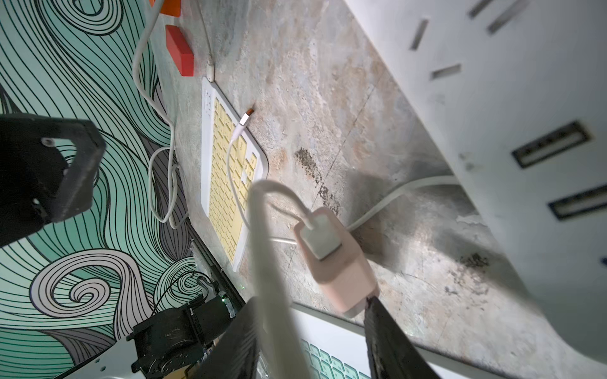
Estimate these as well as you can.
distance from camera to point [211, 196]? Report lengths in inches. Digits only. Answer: 13.5
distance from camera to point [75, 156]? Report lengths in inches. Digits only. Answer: 4.9
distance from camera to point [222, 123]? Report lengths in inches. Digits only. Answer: 9.1
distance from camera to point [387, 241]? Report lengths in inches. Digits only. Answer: 4.7
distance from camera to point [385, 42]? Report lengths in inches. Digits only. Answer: 2.7
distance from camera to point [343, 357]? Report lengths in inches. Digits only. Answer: 7.2
